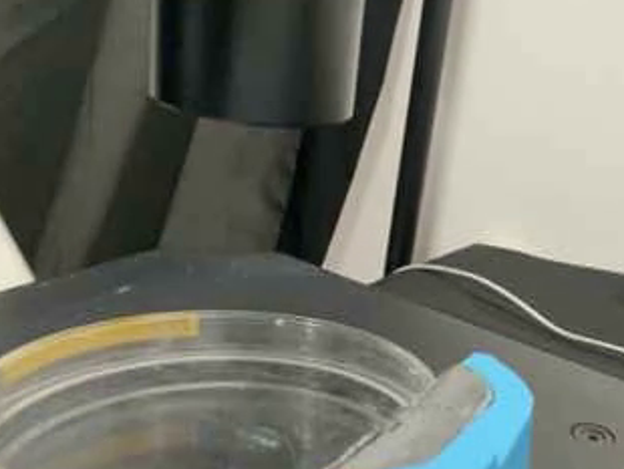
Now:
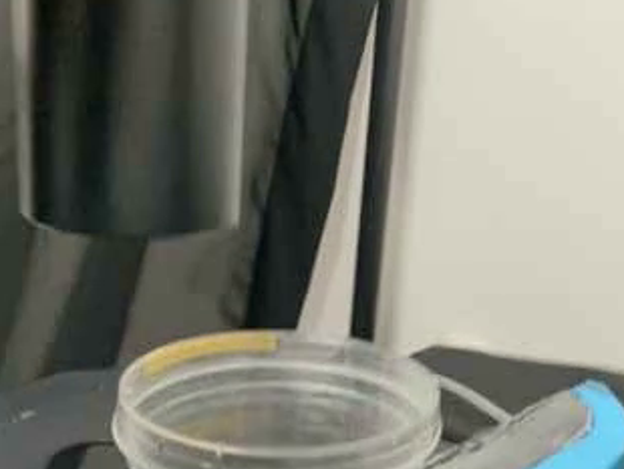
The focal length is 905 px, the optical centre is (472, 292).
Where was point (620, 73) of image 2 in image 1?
out of view
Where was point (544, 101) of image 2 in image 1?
out of view
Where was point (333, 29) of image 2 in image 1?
out of view
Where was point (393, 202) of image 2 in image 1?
[442, 93]
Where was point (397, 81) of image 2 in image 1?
out of view
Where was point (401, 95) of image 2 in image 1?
out of view
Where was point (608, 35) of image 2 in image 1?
out of view
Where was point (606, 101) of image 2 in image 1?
out of view
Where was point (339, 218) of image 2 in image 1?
[385, 106]
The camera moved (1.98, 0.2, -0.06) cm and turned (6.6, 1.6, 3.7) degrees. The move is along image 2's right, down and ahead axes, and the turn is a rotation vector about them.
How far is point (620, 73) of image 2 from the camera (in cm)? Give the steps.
Match in image 1: out of view, so can't triangulate
Depth by eye ≈ 95.7 cm
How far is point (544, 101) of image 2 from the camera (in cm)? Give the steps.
Match in image 1: out of view, so can't triangulate
Depth by eye ≈ 100.3 cm
